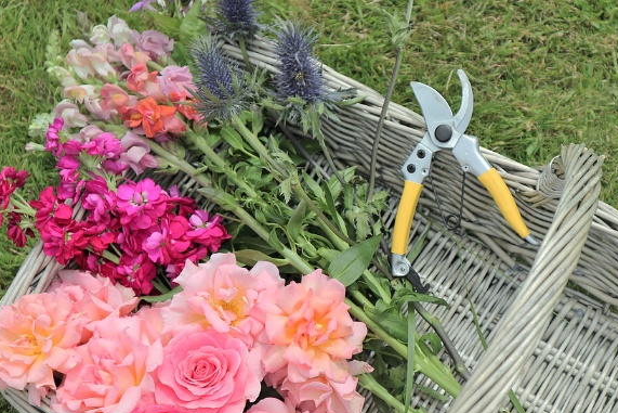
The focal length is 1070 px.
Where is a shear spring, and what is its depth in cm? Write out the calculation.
Location: (452, 217)
Endpoints: (431, 173), (455, 232)
Size in the image = √((455 − 431)² + (232 − 173)²) = 64 px
Actual size ≈ 5.9 cm
Distance = focal length × actual size / size in the image = 1070 × 5.9 / 64 = 98.6 cm
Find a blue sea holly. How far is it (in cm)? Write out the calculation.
Location: (303, 80)
Endpoints: (284, 21), (321, 138)
Size in the image = √((321 − 284)² + (138 − 21)²) = 123 px
Actual size ≈ 10.4 cm
Distance = focal length × actual size / size in the image = 1070 × 10.4 / 123 = 90.5 cm
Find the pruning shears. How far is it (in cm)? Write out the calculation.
Location: (467, 158)
Endpoints: (425, 291), (460, 69)
Size in the image = √((460 − 425)² + (291 − 69)²) = 225 px
Actual size ≈ 19.2 cm
Distance = focal length × actual size / size in the image = 1070 × 19.2 / 225 = 91.3 cm
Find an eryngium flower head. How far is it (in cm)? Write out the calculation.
Location: (218, 81)
Endpoints: (202, 37), (231, 117)
Size in the image = √((231 − 202)² + (117 − 37)²) = 85 px
Actual size ≈ 7.1 cm
Distance = focal length × actual size / size in the image = 1070 × 7.1 / 85 = 89.4 cm
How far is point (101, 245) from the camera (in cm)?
90.6
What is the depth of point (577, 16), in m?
1.17
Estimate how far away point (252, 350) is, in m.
0.85
